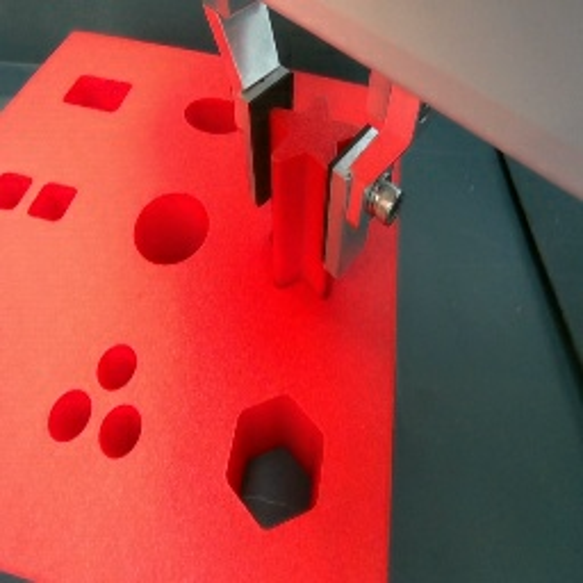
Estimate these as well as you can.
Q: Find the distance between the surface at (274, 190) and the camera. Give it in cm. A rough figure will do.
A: ~13 cm
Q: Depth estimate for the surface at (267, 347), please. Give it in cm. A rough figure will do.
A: ~14 cm
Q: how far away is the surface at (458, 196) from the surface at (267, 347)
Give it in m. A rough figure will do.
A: ~0.19 m
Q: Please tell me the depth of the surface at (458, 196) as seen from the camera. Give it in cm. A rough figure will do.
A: ~26 cm
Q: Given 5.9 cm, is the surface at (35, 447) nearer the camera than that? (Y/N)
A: N
